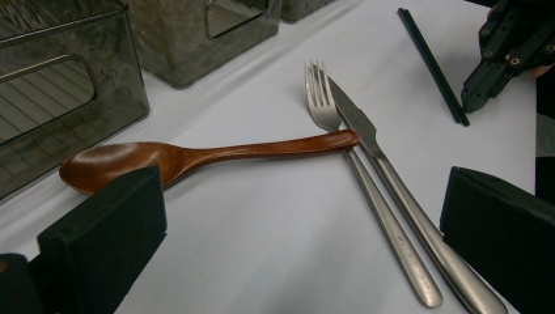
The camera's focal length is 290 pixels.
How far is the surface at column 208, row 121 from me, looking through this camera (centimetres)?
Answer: 21.6 centimetres or so.
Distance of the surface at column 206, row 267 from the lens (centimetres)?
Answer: That's 14.6 centimetres.
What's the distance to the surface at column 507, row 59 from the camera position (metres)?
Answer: About 0.241 metres.
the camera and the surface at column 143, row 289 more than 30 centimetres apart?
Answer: No
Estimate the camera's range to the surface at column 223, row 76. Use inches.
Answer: Its depth is about 10.0 inches.
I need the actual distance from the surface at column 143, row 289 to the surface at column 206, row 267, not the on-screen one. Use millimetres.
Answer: The distance is about 30 millimetres.
